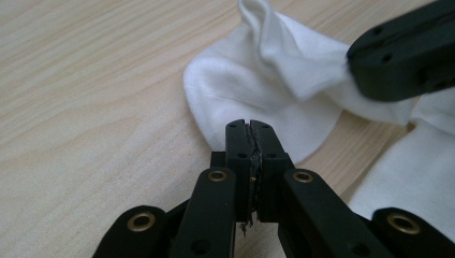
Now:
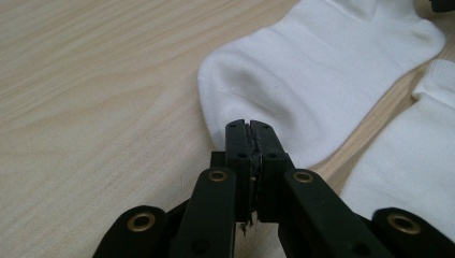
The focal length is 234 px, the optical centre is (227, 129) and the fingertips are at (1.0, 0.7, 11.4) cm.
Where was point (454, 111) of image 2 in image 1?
[453, 137]
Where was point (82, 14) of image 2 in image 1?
[56, 39]
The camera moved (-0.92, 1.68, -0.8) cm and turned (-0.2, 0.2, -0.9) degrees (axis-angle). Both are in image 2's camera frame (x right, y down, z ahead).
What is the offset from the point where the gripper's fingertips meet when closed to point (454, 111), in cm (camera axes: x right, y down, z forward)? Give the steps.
Match in image 1: (453, 137)
Lens distortion: small
Without the rotation = (453, 137) rotated by (0.2, -0.2, 0.9) degrees = (451, 140)
Parallax in y = 140 − 111 = 29 px
Pixels from centre = 140 − 129 = 11 px
Depth = (focal length × move down − pixels from centre × move ahead) ÷ parallax = (234 × 1.68 − 11 × (-0.8)) ÷ 29 = (393.12 − (-8.8)) ÷ 29 = 401.92 ÷ 29 = 13.9 cm
Right of the camera = (x − centre x) × depth ÷ focal length = (454 − 227) × 13.9 ÷ 234 = 13.5 cm
Down from the camera = (y − centre y) × depth ÷ focal length = (111 − 129) × 13.9 ÷ 234 = -1.1 cm
Offset = (right, down, depth) − fingertips = (13.5, -1.1, 13.9) − (1.0, 0.7, 11.4) = (12.5, -1.8, 2.5) cm
Is that point where the fingertips would close? no
